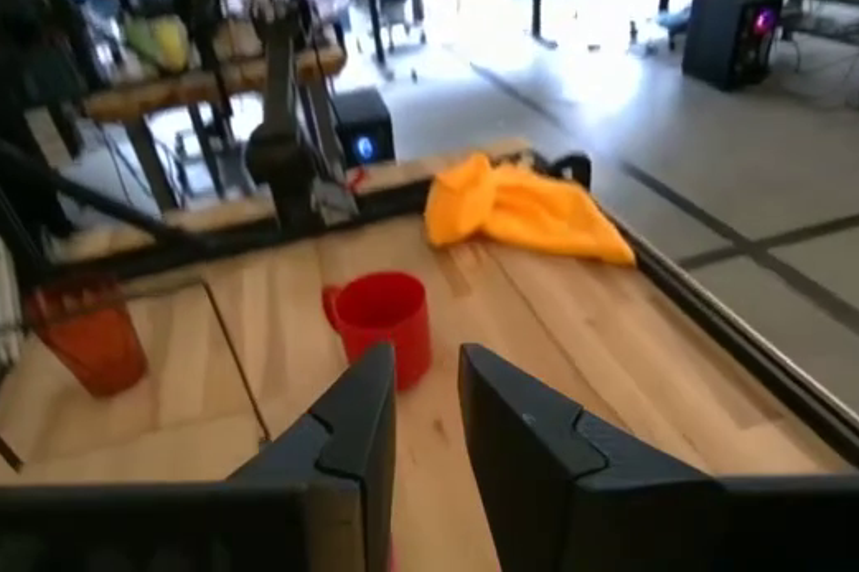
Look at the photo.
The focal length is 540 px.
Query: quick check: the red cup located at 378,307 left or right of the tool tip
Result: left
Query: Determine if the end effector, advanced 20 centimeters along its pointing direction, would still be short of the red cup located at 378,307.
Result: yes
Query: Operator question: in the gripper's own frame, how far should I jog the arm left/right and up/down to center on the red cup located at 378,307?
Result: 2.2 centimeters left and 16.5 centimeters down
